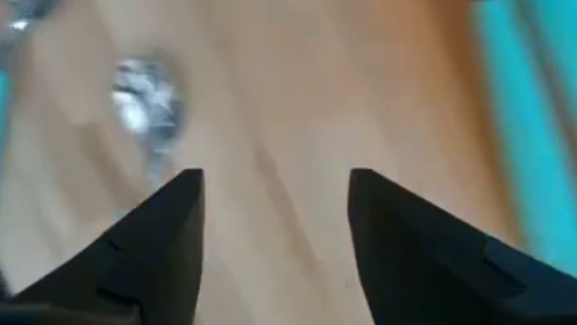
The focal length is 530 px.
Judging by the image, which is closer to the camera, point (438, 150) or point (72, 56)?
point (438, 150)

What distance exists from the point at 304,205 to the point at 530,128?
90 mm

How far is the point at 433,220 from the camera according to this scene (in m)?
0.085

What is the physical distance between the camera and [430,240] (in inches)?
3.11

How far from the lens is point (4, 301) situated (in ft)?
0.989

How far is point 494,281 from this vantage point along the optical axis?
0.068 metres

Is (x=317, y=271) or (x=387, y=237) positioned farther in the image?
(x=317, y=271)

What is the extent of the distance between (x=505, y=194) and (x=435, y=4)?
0.233ft

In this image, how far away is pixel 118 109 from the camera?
0.230 metres

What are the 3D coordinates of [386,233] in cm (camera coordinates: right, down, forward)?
(1.6, 1.1, 9.1)

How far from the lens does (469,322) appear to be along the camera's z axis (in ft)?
0.226

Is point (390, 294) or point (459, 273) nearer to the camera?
point (459, 273)

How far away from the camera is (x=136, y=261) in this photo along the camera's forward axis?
67mm

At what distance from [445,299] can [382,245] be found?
0.065 feet

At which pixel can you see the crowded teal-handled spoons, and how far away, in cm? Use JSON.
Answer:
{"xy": [504, 28], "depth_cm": 16.5}

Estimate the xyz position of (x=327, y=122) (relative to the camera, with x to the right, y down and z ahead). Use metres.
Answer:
(0.014, -0.016, 0.206)

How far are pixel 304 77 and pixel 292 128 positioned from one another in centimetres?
2.1

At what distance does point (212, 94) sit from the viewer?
0.215m
